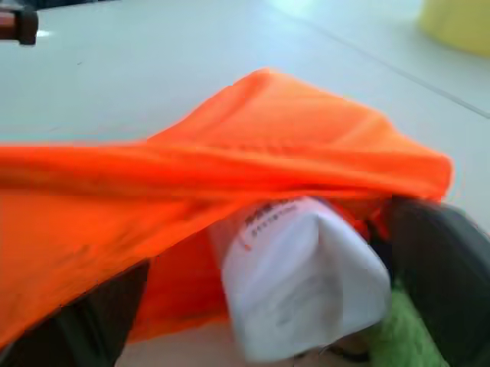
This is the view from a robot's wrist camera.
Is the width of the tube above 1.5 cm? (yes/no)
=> Yes
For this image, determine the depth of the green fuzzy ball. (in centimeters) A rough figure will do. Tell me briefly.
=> About 8 cm.
